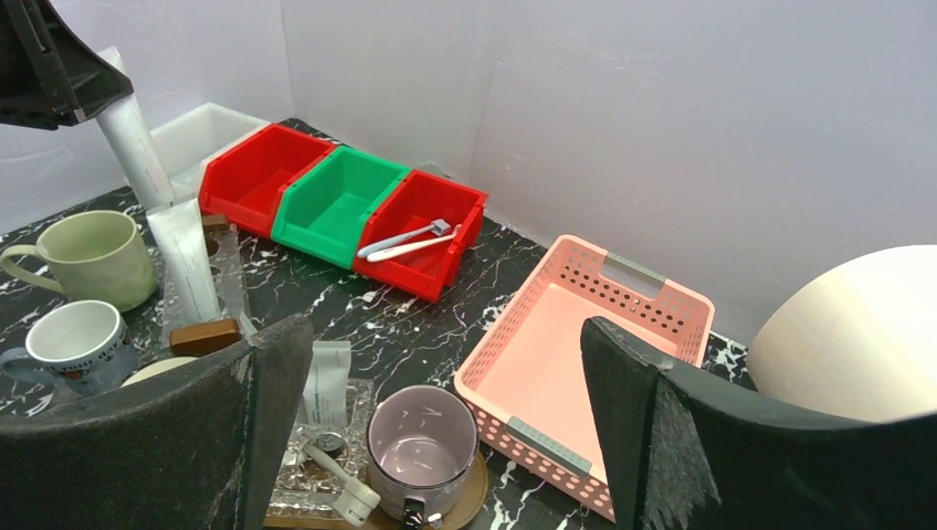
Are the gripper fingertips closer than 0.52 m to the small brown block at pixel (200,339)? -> yes
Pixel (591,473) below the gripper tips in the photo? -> yes
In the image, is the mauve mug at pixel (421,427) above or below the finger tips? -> below
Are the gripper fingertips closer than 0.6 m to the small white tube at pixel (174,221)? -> yes
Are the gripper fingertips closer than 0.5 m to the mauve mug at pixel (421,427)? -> yes
